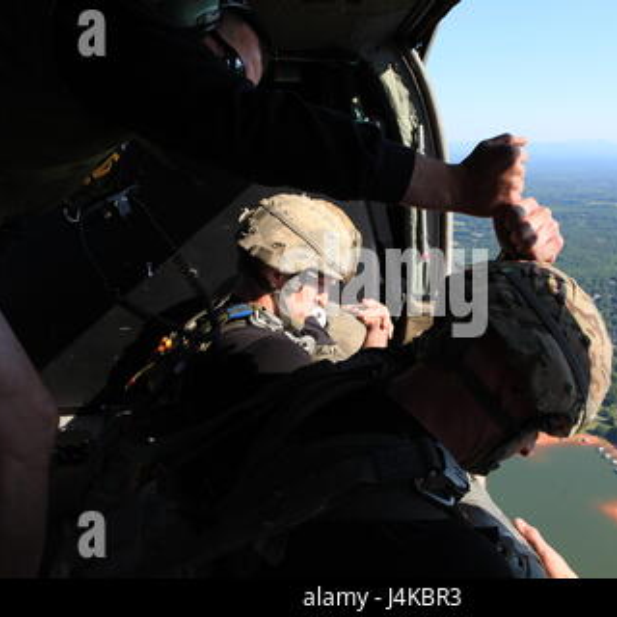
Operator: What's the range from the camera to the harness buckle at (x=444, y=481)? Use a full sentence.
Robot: The camera sees the harness buckle at (x=444, y=481) at a depth of 4.0 ft.
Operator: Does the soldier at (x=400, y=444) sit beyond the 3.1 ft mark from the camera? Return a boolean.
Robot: True
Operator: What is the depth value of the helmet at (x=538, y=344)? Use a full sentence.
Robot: Measured from the camera, the helmet at (x=538, y=344) is 4.4 ft away.
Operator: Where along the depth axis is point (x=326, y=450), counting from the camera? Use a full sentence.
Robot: The camera is separated from point (x=326, y=450) by 4.1 ft.
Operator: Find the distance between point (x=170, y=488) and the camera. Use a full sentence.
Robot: The depth of point (x=170, y=488) is 4.6 ft.
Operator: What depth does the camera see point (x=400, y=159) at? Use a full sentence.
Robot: Point (x=400, y=159) lies at roughly 4.4 ft from the camera.
